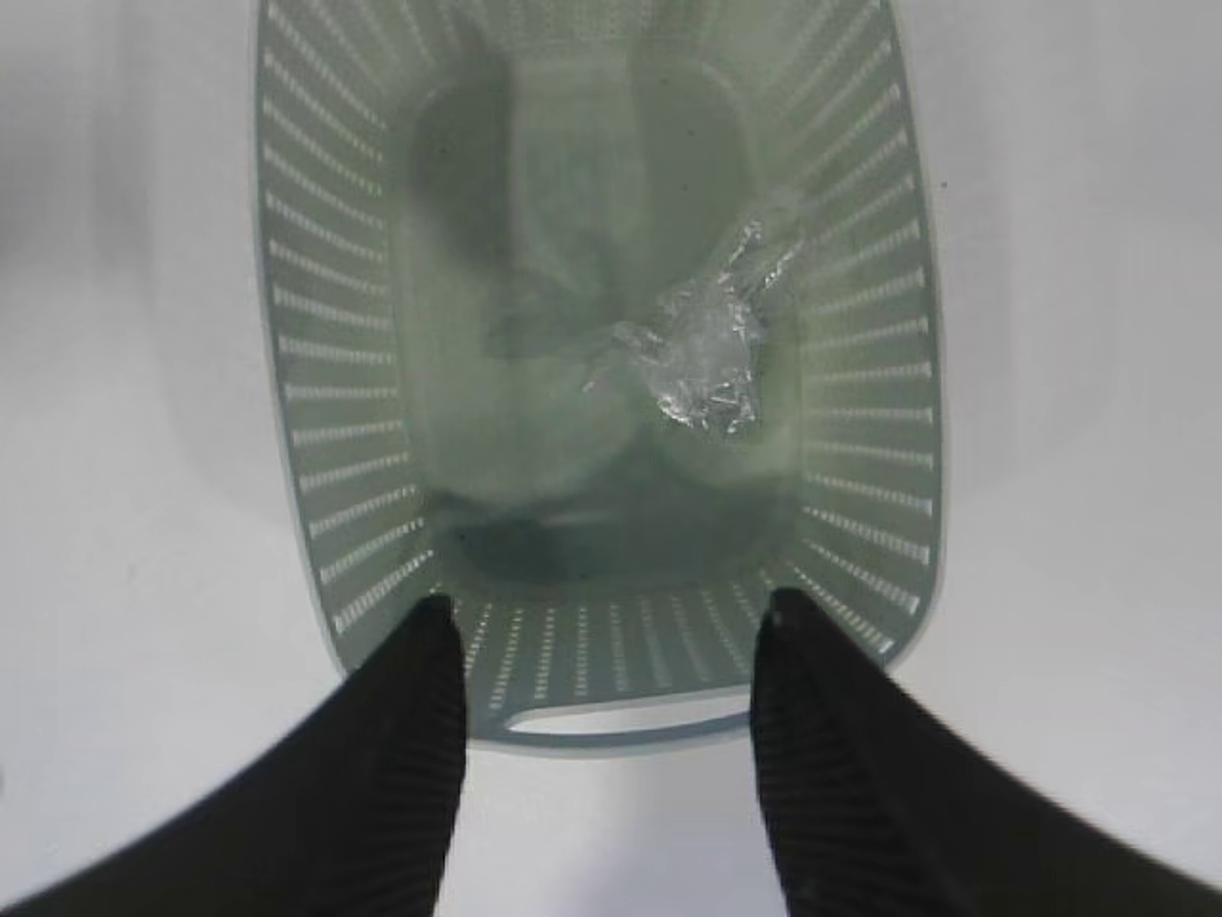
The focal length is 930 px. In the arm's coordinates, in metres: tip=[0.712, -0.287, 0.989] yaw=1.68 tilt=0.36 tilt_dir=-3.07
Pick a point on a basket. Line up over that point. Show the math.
Basket: pixel (308, 383)
Spot straight below the gripper: (586, 460)
Gap right in the image ≈ -0.070 m
Gap up in the image ≈ 0.028 m
Image right, in the arm's axes = (cos(yaw), sin(yaw)) = (cos(1.68), sin(1.68)) = (-0.109, 0.994)
Image up, in the arm's axes = (-sin(yaw), cos(yaw)) = (-0.994, -0.109)
Move = gap right · image right + gap up · image up = -0.070 · (-0.109, 0.994) + 0.028 · (-0.994, -0.109) = (-0.020, -0.073) m
Goal = tip + move = (0.712, -0.287) + (-0.020, -0.073) = (0.692, -0.360) m
Length of the move = √((-0.020)² + (-0.073)²) = 0.076 m
Already lined up (within 0.02 m)? 0.076 ≥ 0.02, so no
